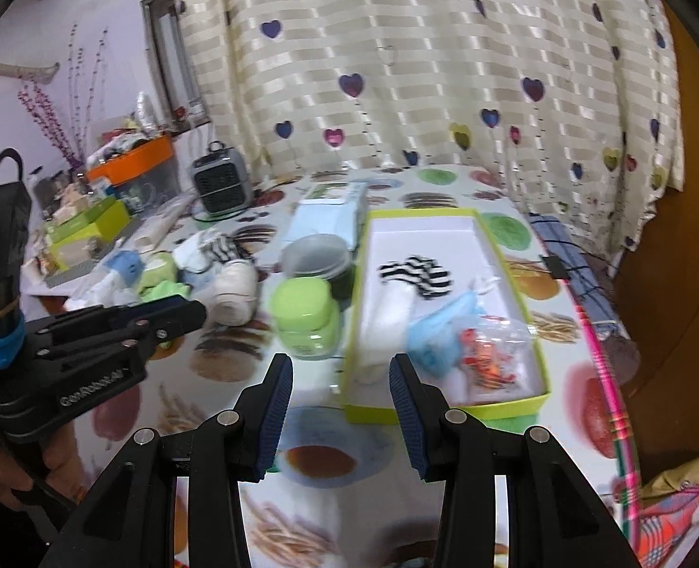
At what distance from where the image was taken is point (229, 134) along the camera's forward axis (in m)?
0.629

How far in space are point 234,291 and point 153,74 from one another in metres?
0.856

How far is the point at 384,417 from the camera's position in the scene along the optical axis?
0.627ft

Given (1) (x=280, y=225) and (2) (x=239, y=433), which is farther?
(1) (x=280, y=225)

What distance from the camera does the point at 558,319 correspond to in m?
0.241

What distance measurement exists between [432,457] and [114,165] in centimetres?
92.0

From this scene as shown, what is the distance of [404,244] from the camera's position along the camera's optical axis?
37.2 cm

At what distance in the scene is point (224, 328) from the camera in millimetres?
299

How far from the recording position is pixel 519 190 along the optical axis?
647 mm

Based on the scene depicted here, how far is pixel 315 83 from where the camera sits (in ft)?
1.858

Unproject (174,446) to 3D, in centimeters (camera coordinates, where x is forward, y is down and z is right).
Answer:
(5.9, 4.4, -4.7)

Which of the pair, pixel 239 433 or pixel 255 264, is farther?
pixel 255 264

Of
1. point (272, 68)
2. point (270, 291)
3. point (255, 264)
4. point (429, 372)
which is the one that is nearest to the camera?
point (429, 372)

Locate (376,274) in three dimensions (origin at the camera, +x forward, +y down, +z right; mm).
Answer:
(333, -11, 31)

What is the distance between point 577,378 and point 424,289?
172 millimetres

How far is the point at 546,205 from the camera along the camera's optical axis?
0.653 metres

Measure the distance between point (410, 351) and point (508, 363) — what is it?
8.0 cm

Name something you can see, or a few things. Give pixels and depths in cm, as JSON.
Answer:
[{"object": "striped sock", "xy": [418, 270], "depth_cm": 26.6}, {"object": "beige bandage roll", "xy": [234, 296], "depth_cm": 27.8}, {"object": "blue face mask", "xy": [434, 336], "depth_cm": 21.7}, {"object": "lime-edged white box", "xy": [486, 409], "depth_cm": 16.6}, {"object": "green-lidded jar", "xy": [305, 317], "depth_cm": 21.8}]
